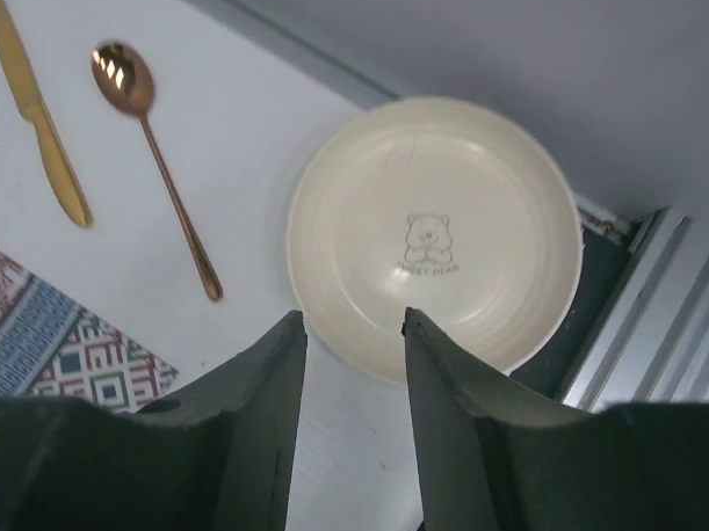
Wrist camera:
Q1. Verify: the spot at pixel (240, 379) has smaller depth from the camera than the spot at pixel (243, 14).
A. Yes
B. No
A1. A

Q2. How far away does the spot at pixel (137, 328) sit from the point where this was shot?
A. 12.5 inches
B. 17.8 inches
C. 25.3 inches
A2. A

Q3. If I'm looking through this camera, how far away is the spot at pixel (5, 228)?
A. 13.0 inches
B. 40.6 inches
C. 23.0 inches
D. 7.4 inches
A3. A

